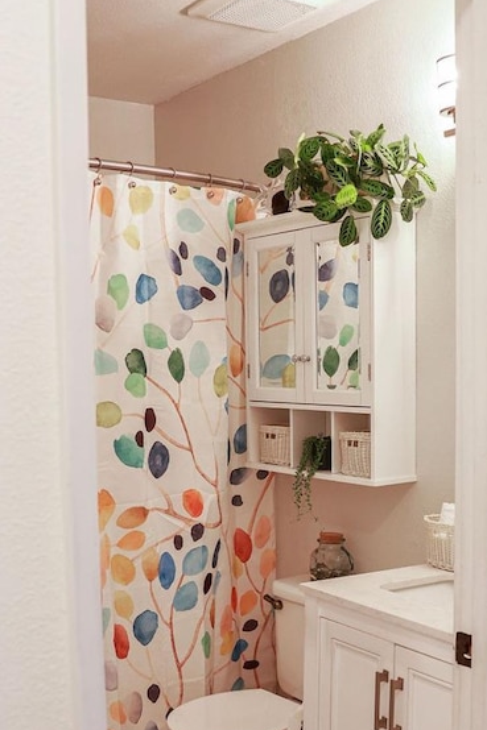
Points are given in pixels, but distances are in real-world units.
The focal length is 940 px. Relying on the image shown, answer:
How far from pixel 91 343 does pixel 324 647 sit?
51.8 inches

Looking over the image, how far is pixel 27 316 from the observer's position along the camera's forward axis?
1028 millimetres

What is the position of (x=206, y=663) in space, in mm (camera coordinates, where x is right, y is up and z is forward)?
(-120, -964, 2954)

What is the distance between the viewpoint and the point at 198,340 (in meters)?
2.94

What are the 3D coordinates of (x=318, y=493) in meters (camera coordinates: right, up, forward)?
(0.24, -0.41, 2.98)

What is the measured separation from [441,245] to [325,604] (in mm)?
1015

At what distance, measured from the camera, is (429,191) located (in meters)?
2.57

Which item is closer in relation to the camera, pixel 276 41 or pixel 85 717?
pixel 85 717

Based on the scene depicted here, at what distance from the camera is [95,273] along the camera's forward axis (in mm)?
2770

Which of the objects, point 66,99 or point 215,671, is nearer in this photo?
point 66,99

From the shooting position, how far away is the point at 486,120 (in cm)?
152

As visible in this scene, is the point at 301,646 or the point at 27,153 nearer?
the point at 27,153

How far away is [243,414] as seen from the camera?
3.05m

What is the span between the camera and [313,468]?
9.03ft

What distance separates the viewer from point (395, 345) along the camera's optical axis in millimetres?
2562

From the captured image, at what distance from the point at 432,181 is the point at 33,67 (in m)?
1.68

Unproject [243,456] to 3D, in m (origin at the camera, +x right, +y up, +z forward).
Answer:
(0.00, -0.30, 3.05)

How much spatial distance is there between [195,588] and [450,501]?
0.91 meters

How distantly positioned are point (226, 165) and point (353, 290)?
1.00 metres

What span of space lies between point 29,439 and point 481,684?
2.95 ft

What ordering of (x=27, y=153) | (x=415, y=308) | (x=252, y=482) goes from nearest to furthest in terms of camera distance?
(x=27, y=153) < (x=415, y=308) < (x=252, y=482)

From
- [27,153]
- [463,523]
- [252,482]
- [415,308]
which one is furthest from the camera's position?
[252,482]

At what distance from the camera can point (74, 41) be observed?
1.06 meters
